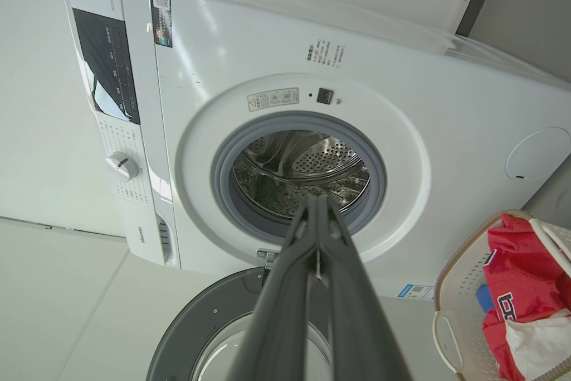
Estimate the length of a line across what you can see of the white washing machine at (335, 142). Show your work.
Physical span ≈ 80.5 cm
Edges: (95, 112), (553, 170)
Span in pixels = sqrt((553 - 95)^2 + (170 - 112)^2) = 462 px
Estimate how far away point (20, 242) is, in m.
1.122
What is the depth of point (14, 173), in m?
1.108
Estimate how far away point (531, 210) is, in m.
0.567
